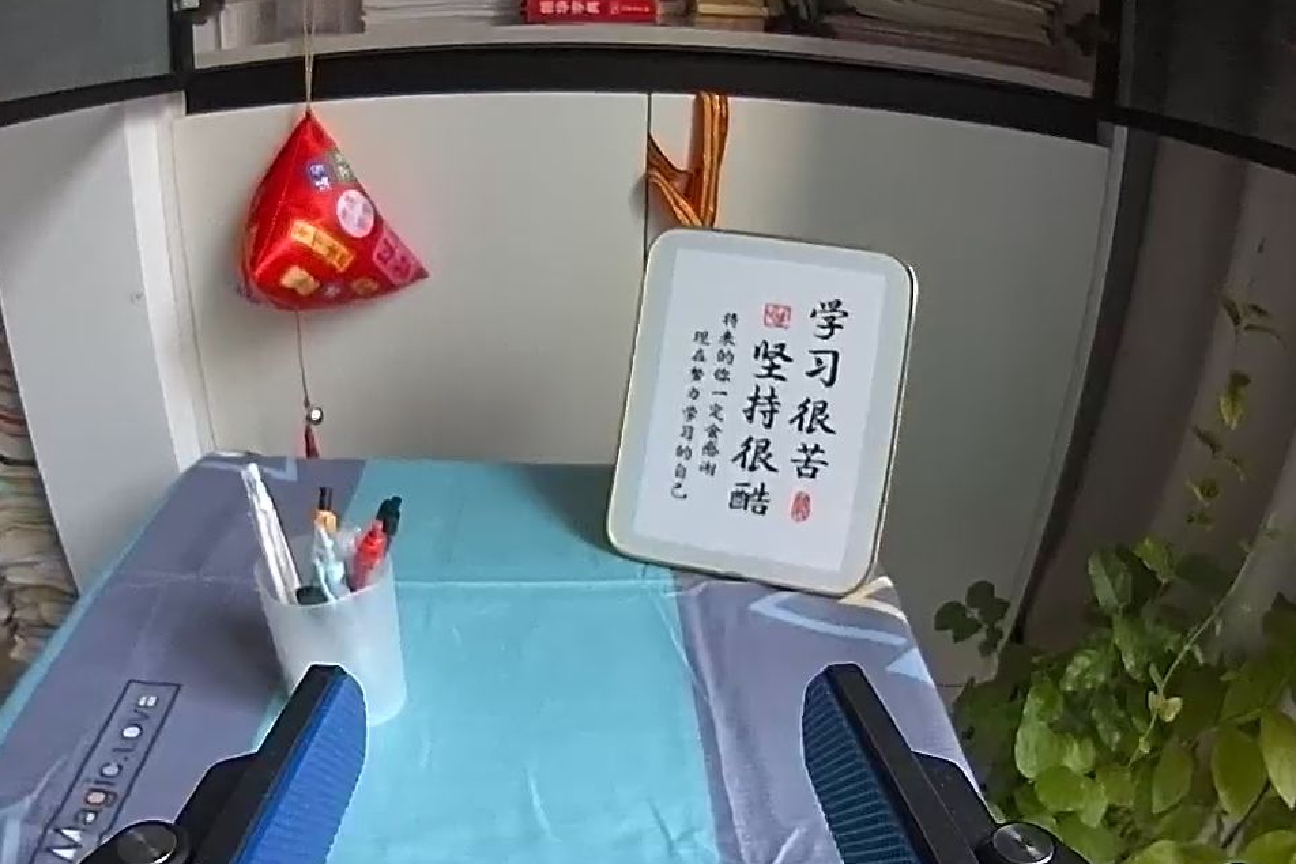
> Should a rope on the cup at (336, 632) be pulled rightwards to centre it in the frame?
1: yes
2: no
1: yes
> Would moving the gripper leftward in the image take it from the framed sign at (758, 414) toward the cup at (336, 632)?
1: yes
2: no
1: yes
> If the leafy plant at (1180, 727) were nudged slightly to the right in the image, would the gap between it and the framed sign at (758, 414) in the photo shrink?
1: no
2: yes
1: no
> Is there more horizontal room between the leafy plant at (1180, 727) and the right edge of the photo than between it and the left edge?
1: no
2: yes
1: no
